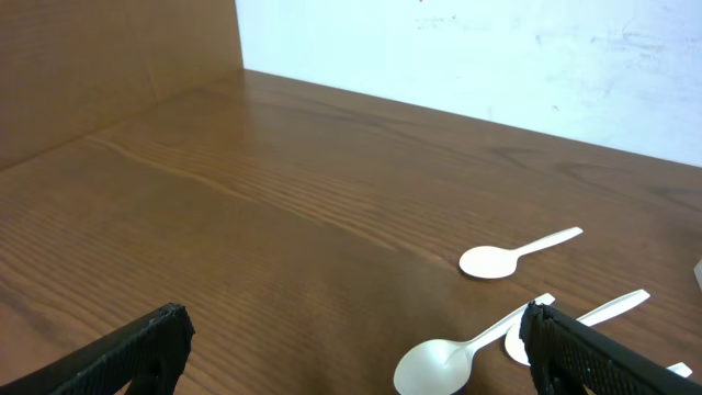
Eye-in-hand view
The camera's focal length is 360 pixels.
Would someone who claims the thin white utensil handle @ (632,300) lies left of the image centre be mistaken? Yes.
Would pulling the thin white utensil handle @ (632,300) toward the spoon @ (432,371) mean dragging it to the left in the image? Yes.
